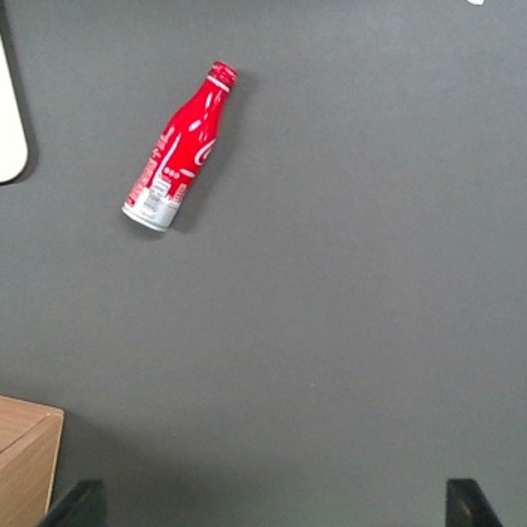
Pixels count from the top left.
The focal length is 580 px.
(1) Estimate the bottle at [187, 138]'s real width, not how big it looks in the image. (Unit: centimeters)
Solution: roughly 5 centimeters
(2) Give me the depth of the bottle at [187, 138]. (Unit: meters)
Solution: roughly 0.60 meters
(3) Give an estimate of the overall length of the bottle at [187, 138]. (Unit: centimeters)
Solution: roughly 19 centimeters
